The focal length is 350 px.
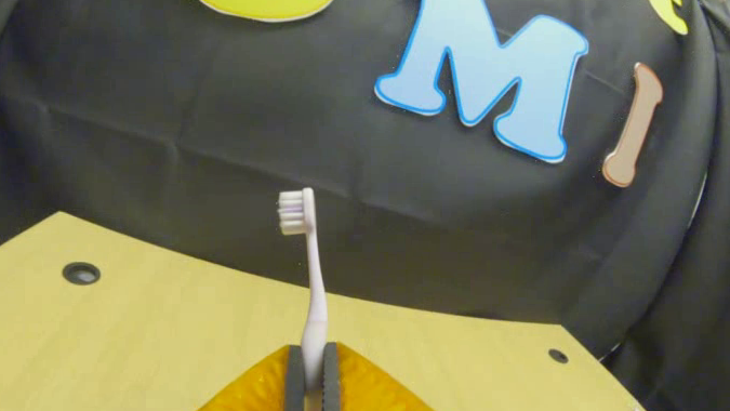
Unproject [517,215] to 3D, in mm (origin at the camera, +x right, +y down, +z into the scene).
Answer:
(309, 24, 651)

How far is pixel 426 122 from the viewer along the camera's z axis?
0.566 meters

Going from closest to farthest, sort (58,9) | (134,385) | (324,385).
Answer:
(324,385), (134,385), (58,9)

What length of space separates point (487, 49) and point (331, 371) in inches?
24.46

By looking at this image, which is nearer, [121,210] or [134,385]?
[134,385]

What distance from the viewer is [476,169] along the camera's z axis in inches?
23.84

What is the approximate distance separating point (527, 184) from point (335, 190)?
38.0 centimetres

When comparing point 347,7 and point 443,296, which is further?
point 443,296

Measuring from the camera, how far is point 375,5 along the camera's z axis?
489 mm

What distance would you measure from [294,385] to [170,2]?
630 mm

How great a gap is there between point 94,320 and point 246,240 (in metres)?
0.307

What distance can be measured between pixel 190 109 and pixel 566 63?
0.716 meters

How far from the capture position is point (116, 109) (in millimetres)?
457

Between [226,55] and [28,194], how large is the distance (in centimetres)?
52.7

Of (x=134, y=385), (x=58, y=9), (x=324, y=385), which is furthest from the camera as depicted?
(x=58, y=9)

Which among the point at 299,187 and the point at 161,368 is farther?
the point at 299,187

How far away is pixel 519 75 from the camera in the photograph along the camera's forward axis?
564mm

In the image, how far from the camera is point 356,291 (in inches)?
24.57

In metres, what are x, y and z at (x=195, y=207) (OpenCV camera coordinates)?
(-0.286, 0.004, 0.535)

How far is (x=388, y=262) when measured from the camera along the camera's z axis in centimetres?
62.0

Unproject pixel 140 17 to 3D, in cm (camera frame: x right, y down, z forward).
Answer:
(-36.5, -36.9, 41.3)

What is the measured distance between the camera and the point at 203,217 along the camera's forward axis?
1.781 feet

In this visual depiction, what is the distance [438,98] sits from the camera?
0.557 m
